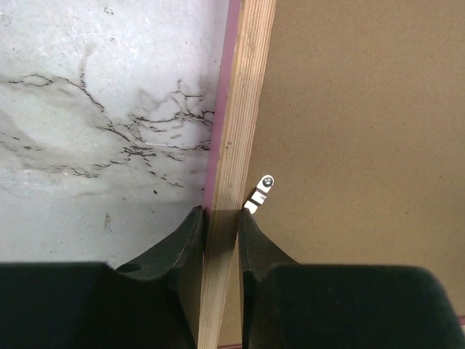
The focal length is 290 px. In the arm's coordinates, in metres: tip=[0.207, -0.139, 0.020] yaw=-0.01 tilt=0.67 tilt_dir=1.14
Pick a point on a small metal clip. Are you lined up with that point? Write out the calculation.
Small metal clip: pixel (261, 192)
Spot straight below the gripper: (219, 210)
Offset right in the image ≈ 0.022 m
Offset up in the image ≈ 0.009 m
Image right, in the arm's axes = (cos(yaw), sin(yaw)) = (cos(-0.01), sin(-0.01)) = (1.000, -0.010)
Image up, in the arm's axes = (-sin(yaw), cos(yaw)) = (0.010, 1.000)
Move = offset right × image right + offset up × image up = 0.022 × (1.000, -0.010) + 0.009 × (0.010, 1.000) = (0.022, 0.009) m
Target = tip + move = (0.207, -0.139) + (0.022, 0.009) = (0.229, -0.130) m
Distance to move = √(0.022² + 0.009²) = 0.024 m
Lined up (within 0.02 m)? 0.024 ≥ 0.02, so no
